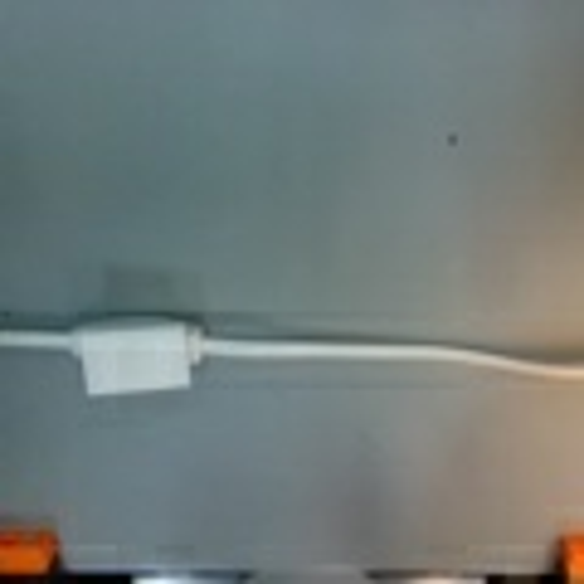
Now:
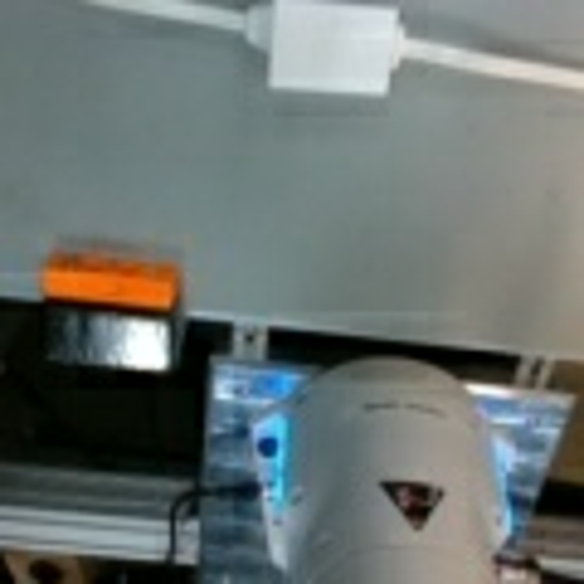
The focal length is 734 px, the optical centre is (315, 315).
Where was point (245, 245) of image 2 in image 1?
[110, 504]
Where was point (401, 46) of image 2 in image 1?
[197, 345]
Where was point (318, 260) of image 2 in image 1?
[176, 508]
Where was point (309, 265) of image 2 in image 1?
[168, 513]
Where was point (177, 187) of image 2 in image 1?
[42, 465]
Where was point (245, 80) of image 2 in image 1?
[83, 378]
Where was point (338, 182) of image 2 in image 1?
[178, 444]
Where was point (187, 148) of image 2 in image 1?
[44, 434]
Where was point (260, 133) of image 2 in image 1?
[104, 415]
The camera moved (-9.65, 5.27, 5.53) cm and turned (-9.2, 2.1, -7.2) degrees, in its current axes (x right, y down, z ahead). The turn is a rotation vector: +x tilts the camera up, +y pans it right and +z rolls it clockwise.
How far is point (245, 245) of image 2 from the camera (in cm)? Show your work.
Same point in image 1: (110, 504)
Lens distortion: small
Corrected for the turn = (110, 504) rotated by (9.2, -2.1, 7.2) degrees = (72, 356)
Shift in x = 72 - 245 = -173 px
Pixels from centre = 72 - 315 = -243 px
Depth = (focal length × move right - pixels from centre × move ahead) / shift = (734 × (-9.65) - (-243) × 5.53) / (-173) = (-7083.1 - (-1343.79)) / (-173) = -5739.31 / (-173) = 33.2 cm
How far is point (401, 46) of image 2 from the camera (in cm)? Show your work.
Same point in image 1: (197, 345)
Lens distortion: small
Corrected for the turn = (197, 345) rotated by (9.2, -2.1, 7.2) degrees = (173, 210)
Shift in x = 173 - 401 = -228 px
Pixels from centre = 173 - 315 = -142 px
Depth = (focal length × move right - pixels from centre × move ahead) / shift = (734 × (-9.65) - (-142) × 5.53) / (-228) = (-7083.1 - (-785.26)) / (-228) = -6297.84 / (-228) = 27.6 cm
